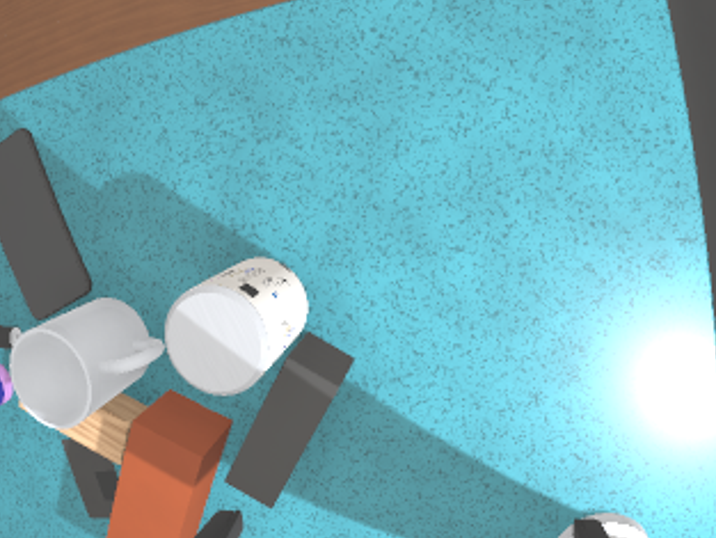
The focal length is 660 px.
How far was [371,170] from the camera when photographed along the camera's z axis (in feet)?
1.605

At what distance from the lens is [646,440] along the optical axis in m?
0.490

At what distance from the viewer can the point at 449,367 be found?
0.507 metres

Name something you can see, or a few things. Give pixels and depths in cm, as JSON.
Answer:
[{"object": "phone", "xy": [30, 225], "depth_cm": 54.1}, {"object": "card", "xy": [92, 477], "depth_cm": 58.8}, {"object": "block", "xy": [289, 417], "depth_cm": 46.6}, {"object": "can", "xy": [234, 326], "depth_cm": 41.2}, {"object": "mug", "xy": [97, 344], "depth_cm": 47.4}]

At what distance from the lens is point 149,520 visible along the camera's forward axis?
0.502m

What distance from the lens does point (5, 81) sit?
1.310 m

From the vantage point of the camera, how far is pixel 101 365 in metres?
0.464

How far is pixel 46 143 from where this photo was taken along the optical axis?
0.534m

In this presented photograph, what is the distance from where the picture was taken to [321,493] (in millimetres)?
547
